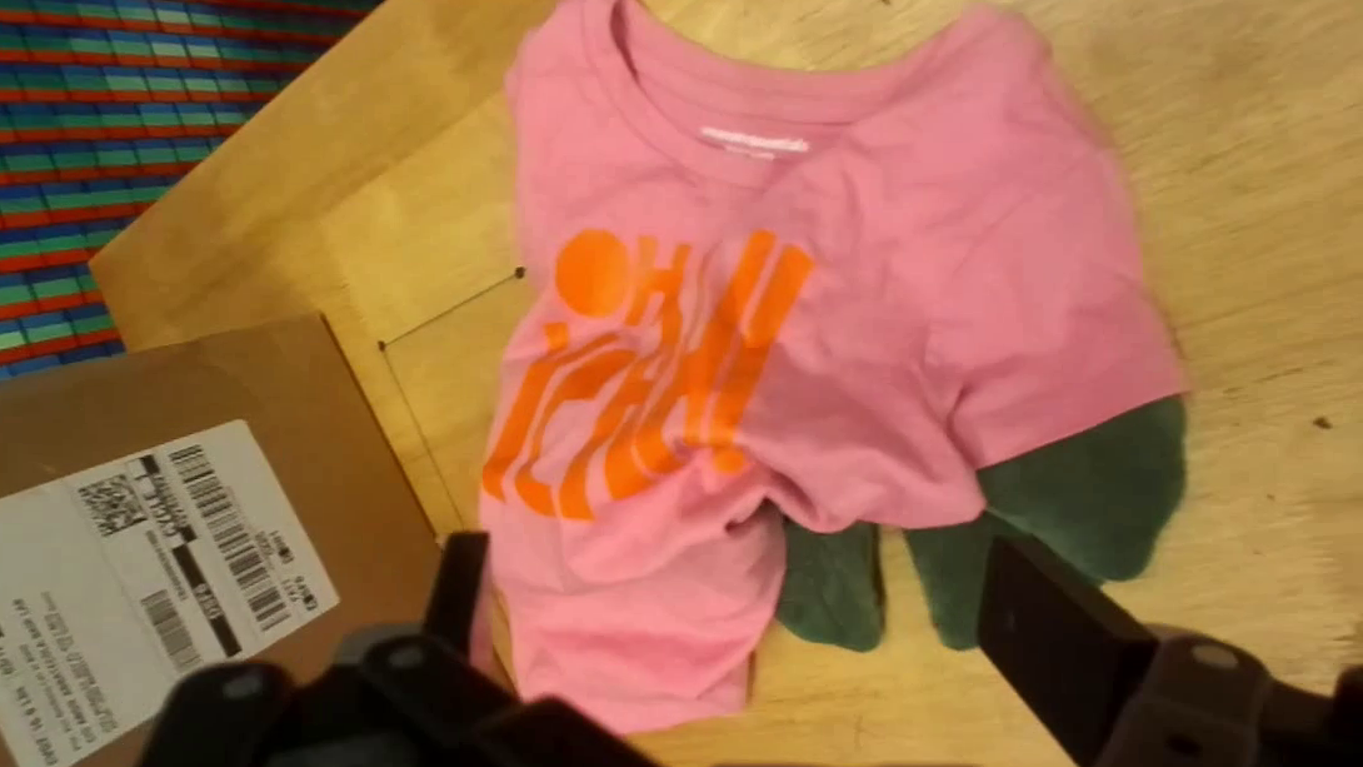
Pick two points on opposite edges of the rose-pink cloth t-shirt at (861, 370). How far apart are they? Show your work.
Physical span ≈ 25.0 cm
Edge pixels: (507, 352), (1180, 388)
Span in the image = sqrt((1180 - 507)^2 + (388 - 352)^2) = 674 px
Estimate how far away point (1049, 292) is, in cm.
30.1
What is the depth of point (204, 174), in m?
0.53
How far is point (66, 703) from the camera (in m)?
0.34
